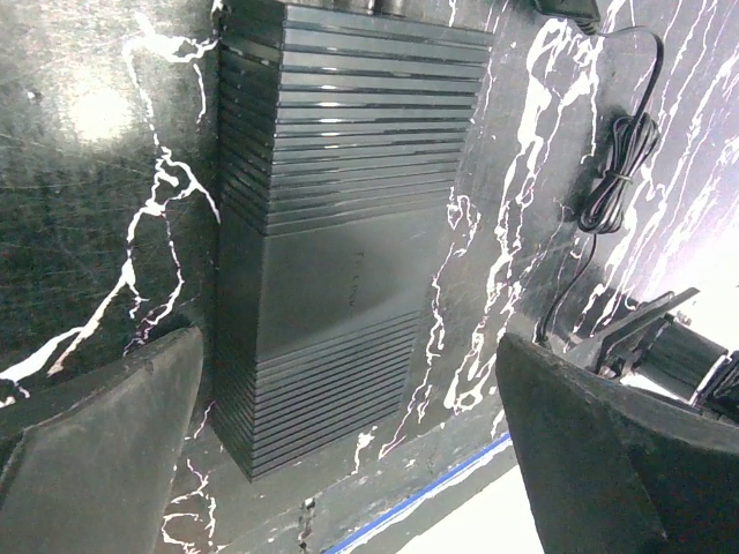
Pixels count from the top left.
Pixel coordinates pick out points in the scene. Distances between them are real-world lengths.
est. distance the point at [140, 155] to the point at [724, 88] ... 14.3 inches
est. distance the point at [729, 373] to the point at [547, 327] ... 8.8 inches
est. distance the point at [515, 147] to the point at [268, 55] ... 5.4 inches
camera-to-point at [729, 373] distance ... 17.1 inches
the point at [724, 88] vs the point at [268, 55] farther ... the point at [724, 88]
camera proximity the point at [515, 147] vs the point at [443, 407] ... the point at [515, 147]
